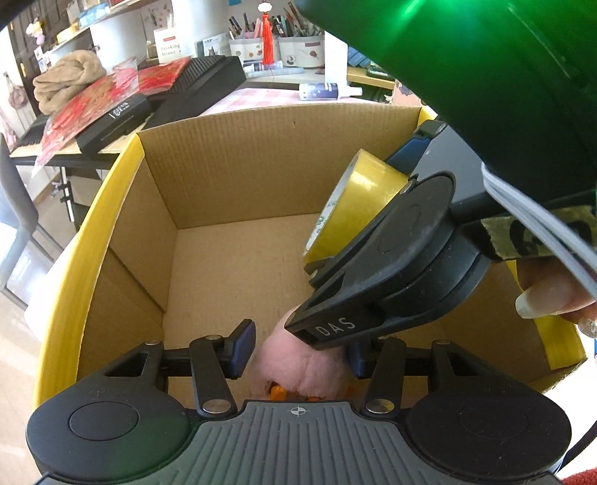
Looking at this photo, is point column 250, row 66 farther from the camera than point column 136, row 229?
=> yes
Determine whether point column 103, row 330 is located at a distance greater than 210 millimeters from the camera.
=> no
What's the range from the camera to point column 141, row 234 (mm)?
=> I'd say 183 millimeters.
